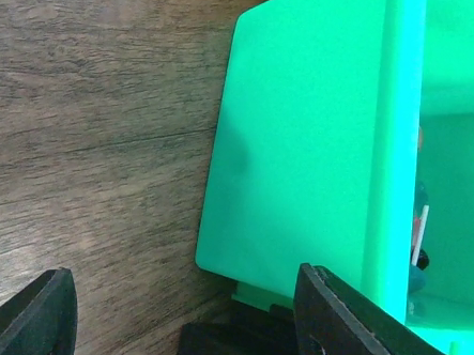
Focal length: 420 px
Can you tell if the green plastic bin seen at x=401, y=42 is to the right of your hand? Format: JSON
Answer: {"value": true}
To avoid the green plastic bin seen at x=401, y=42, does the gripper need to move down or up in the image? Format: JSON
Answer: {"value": "down"}
